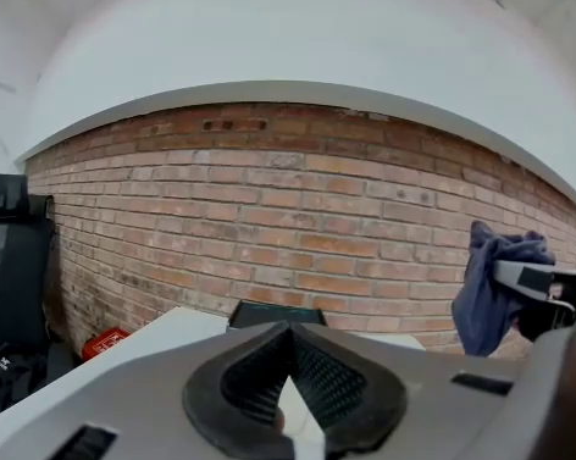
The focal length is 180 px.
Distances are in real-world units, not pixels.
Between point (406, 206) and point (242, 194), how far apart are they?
0.51 m

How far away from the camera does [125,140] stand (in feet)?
1.95

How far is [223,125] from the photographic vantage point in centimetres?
55.2

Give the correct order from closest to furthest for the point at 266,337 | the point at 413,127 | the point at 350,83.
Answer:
the point at 266,337 → the point at 350,83 → the point at 413,127

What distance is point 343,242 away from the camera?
20.55 inches

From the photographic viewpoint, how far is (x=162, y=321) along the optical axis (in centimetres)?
45.2

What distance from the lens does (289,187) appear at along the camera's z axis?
535 millimetres

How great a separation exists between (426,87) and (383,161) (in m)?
0.25

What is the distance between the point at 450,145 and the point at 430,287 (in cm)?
49.3

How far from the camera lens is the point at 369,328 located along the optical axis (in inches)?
20.24

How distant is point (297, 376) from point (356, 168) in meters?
0.54

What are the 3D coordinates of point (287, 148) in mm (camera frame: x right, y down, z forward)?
(-2, -249, 534)

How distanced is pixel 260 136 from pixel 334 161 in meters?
0.24

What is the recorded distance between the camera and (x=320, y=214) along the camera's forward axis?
20.76 inches

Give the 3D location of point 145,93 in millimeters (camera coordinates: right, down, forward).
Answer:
(-459, -443, 426)

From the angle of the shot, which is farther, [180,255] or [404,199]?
[180,255]

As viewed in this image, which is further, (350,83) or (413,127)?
(413,127)

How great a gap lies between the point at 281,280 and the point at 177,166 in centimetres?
52.0

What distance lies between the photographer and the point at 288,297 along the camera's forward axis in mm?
535

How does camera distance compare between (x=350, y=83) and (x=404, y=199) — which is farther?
(x=404, y=199)

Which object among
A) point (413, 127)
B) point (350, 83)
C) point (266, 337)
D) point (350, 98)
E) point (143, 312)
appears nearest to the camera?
point (266, 337)

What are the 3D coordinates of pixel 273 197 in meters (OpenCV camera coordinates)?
(-0.042, -0.098, 0.539)

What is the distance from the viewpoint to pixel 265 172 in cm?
54.1
